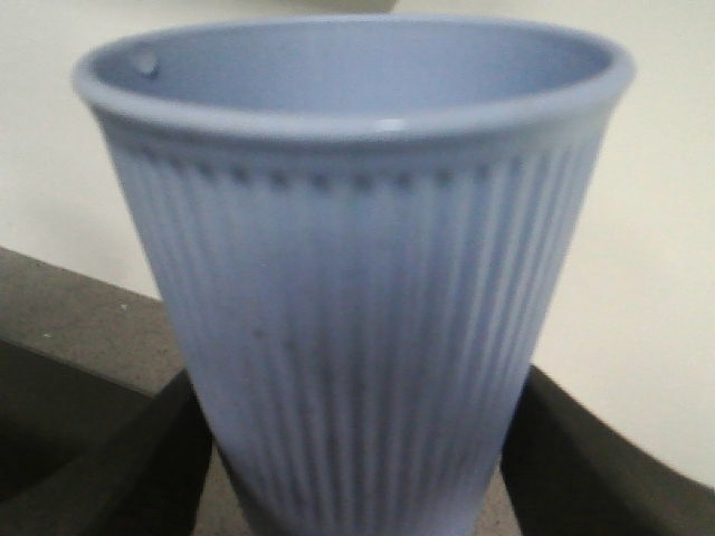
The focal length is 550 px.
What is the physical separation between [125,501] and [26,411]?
1.105 ft

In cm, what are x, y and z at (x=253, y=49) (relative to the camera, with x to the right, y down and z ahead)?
(-2.0, -3.8, 10.1)

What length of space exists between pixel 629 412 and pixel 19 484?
15.61 inches

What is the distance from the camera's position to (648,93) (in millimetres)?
326

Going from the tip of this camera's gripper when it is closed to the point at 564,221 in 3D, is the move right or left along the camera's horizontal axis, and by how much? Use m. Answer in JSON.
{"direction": "right", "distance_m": 0.024}

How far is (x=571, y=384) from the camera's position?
40.8 cm

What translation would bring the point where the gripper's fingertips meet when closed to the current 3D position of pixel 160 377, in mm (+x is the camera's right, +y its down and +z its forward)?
(-147, 56, 283)

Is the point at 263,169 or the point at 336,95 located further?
the point at 336,95

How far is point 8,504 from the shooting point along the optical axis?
2.67 inches

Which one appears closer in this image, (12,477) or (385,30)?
(385,30)

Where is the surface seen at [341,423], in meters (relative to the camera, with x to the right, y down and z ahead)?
(-0.003, 0.022, 0.073)

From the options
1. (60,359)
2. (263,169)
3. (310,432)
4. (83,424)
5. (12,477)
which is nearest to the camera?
(263,169)

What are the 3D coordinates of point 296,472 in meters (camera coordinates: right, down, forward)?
(-0.010, 0.032, 0.082)

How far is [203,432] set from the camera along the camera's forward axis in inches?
3.76

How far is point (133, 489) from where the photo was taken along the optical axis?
0.071 m

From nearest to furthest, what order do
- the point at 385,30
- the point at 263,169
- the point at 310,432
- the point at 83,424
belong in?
1. the point at 263,169
2. the point at 310,432
3. the point at 385,30
4. the point at 83,424

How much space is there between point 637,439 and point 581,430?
38.8 centimetres

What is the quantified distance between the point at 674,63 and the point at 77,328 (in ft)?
1.472

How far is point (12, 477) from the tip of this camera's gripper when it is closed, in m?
0.283

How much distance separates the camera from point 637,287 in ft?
1.206

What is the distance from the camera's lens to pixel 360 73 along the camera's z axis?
0.105m

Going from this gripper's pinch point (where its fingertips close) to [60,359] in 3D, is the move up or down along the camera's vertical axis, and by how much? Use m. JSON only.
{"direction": "down", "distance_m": 0.041}

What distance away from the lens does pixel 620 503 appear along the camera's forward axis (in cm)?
6.6

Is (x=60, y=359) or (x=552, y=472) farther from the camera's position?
(x=60, y=359)

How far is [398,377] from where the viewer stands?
6.8 cm

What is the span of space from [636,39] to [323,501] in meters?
0.333

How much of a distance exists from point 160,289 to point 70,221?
45.9 centimetres
